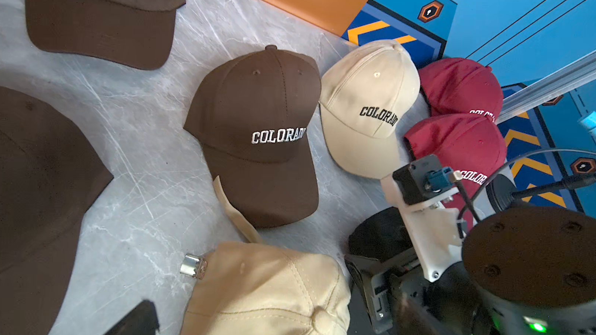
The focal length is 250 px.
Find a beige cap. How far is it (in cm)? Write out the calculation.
Pixel: (371, 83)
Edge pixels: (348, 171), (381, 40)
Size in the image = √((381 - 348)² + (171 - 40)²) = 135 px
Physical size ≈ 22.2 cm
Depth = focal length · physical size / size in the image = 250 · 22.2 / 135 = 41.1 cm
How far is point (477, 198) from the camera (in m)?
0.561
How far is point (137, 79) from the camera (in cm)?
32.9
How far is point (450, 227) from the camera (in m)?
0.210
